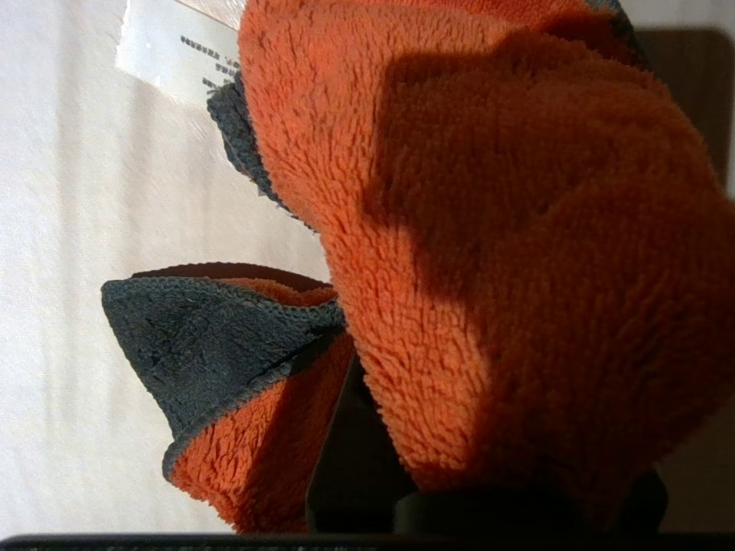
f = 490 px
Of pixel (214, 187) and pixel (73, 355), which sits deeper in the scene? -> pixel (73, 355)
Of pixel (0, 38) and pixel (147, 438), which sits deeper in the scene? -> pixel (147, 438)
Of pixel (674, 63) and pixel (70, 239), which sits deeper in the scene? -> pixel (70, 239)
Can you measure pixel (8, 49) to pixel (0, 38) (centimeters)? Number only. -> 0.3
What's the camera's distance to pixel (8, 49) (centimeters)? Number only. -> 13.0
